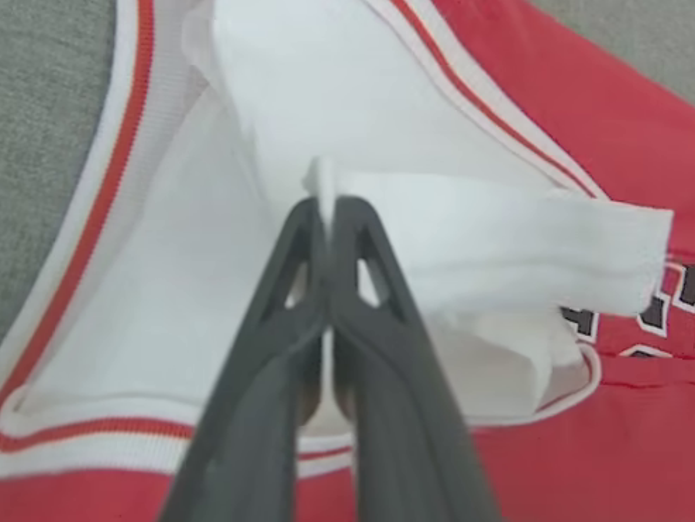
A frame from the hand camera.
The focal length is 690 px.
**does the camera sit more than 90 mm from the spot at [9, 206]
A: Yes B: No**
A

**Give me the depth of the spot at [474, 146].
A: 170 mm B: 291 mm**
A

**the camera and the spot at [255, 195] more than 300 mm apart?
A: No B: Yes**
A

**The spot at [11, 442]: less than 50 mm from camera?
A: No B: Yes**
A

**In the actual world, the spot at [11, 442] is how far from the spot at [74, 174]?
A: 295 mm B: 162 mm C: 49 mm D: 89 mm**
C

